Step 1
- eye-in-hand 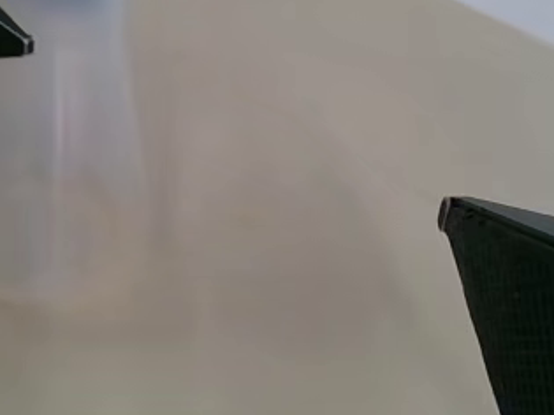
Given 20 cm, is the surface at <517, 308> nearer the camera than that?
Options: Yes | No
Yes
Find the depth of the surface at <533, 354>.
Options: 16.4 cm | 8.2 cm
8.2 cm
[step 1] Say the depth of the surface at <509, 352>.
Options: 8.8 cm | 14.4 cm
8.8 cm
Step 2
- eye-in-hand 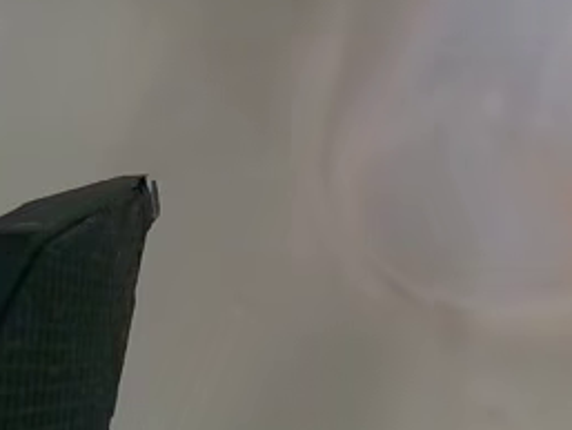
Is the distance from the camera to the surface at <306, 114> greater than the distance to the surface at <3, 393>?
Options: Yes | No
Yes
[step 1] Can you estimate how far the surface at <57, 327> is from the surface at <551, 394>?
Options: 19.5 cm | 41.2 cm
19.5 cm
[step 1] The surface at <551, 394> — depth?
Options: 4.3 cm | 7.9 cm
7.9 cm
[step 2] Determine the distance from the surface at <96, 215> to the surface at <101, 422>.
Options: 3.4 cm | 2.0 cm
2.0 cm
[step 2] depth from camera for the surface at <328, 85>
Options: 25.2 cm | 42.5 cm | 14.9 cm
25.2 cm
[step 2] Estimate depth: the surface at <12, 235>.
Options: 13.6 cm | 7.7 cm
7.7 cm
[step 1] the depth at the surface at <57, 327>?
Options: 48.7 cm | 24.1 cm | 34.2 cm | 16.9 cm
24.1 cm
